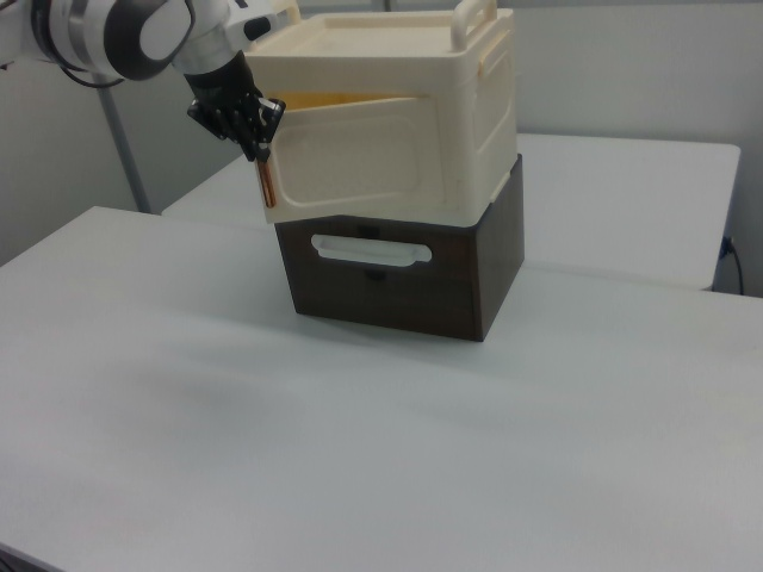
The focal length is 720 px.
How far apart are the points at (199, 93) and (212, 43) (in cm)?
8.0
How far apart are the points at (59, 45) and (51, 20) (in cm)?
2.4
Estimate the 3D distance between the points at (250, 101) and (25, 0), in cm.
26.5
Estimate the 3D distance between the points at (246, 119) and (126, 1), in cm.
24.9
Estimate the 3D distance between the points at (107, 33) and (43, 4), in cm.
8.7
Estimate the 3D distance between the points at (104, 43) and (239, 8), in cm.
19.1
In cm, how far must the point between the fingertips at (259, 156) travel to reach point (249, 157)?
1.6
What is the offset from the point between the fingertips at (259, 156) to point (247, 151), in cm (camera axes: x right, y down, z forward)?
-1.3, -0.3, -2.0
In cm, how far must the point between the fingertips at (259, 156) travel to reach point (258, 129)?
5.2
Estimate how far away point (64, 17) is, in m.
0.694
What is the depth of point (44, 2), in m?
0.705
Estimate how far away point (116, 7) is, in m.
0.676
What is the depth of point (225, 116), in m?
0.916
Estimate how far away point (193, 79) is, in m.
0.841
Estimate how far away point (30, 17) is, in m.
0.713
